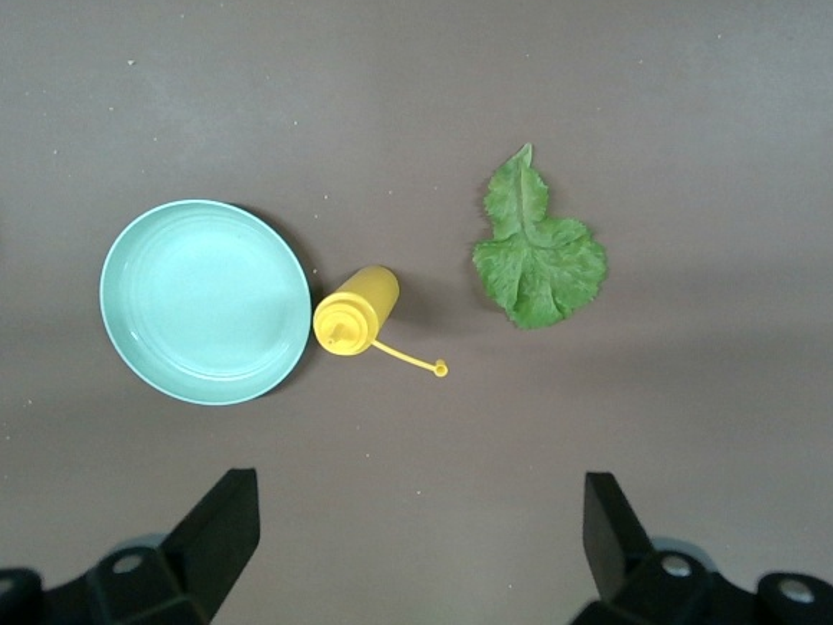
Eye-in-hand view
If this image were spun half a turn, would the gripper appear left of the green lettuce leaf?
no
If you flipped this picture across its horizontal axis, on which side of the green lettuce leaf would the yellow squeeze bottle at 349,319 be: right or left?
left
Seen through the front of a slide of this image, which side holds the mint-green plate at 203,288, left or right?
left
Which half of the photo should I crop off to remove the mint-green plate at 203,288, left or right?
left
